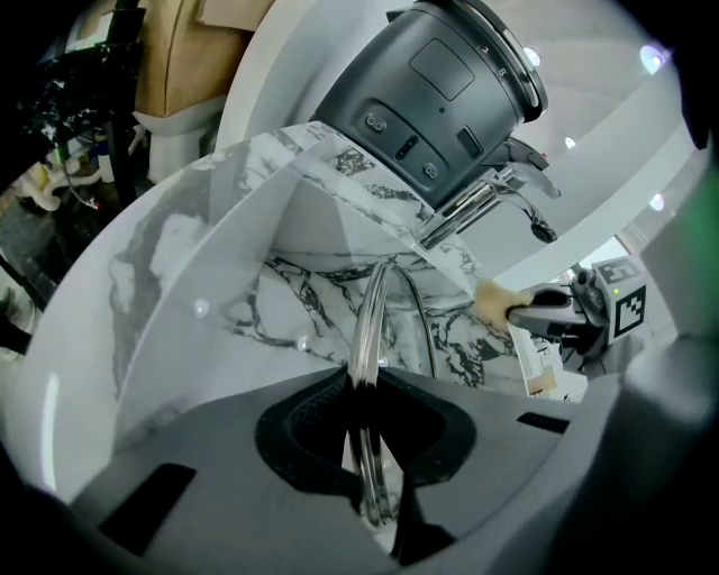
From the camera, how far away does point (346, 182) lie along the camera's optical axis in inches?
8.17

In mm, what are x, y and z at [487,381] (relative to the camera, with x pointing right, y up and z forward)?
(241, -180, 248)

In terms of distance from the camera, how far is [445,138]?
15.34 inches

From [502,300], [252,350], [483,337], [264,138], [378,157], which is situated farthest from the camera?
[378,157]

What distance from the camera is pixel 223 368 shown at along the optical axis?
0.135m

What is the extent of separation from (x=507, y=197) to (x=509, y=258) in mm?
343

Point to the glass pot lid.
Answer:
[367,331]

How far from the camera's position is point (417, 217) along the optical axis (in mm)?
265

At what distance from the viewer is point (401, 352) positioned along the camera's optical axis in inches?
11.59

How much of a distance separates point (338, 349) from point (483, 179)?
305 millimetres

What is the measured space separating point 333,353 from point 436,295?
21.7 centimetres

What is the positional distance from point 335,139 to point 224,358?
0.289 meters

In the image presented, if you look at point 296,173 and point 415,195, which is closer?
point 296,173

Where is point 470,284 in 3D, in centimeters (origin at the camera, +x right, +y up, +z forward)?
(25.4, 0.1, 34.4)

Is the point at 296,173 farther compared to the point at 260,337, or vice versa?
the point at 260,337

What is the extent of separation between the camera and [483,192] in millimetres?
177

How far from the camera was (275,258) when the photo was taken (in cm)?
24.1

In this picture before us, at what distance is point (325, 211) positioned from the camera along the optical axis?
0.604 feet
